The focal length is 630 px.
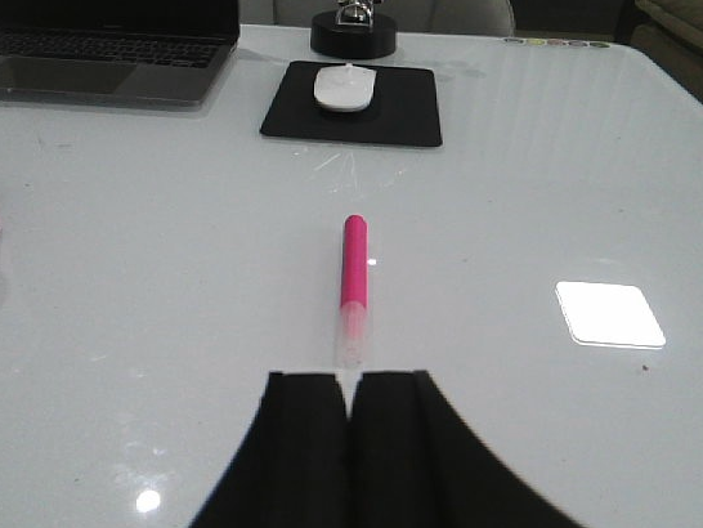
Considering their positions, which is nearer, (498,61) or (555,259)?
(555,259)

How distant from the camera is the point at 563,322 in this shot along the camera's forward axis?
0.376 m

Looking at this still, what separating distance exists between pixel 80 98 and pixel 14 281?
28.2 cm

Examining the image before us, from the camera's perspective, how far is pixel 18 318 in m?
0.353

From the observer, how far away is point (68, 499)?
10.46 inches

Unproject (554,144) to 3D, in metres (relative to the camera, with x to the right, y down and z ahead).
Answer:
(0.183, -0.108, 0.578)

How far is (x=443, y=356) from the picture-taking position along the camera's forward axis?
0.347 metres

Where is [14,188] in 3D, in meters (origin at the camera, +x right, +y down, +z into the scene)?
(-0.248, -0.056, 0.466)

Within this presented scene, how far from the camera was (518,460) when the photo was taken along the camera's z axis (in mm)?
295

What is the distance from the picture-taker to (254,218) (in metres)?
0.451

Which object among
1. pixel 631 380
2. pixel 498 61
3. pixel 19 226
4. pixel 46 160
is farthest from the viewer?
pixel 498 61

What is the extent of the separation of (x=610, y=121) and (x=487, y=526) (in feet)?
2.060

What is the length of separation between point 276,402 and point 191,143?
473mm

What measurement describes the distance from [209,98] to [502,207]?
319mm

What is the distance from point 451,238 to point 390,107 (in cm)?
23.2

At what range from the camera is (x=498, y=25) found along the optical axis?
884 mm

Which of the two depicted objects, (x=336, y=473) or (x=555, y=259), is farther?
(x=555, y=259)

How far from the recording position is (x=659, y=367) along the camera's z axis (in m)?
0.350

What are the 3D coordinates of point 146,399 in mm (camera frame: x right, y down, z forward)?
(-101, 66, 311)

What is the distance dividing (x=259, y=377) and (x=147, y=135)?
0.310 meters

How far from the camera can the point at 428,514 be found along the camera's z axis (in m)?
0.083

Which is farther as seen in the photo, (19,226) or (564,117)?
(564,117)

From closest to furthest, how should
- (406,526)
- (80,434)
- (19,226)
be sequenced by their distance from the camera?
(406,526) < (80,434) < (19,226)
